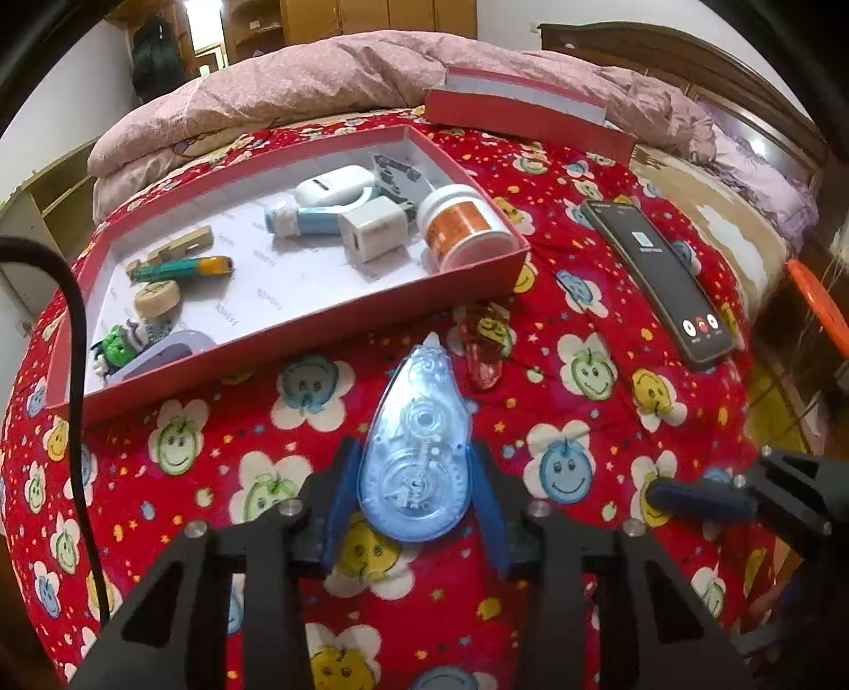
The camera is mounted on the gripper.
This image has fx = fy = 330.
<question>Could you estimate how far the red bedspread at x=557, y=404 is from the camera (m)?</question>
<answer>0.14</answer>
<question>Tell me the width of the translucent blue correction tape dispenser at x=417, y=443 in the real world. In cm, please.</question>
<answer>4</answer>
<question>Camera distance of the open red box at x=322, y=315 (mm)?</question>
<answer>123</answer>
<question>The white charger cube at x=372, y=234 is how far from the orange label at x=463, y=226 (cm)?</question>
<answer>5</answer>
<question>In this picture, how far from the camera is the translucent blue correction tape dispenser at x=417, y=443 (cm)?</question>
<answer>11</answer>
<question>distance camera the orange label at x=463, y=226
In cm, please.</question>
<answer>14</answer>
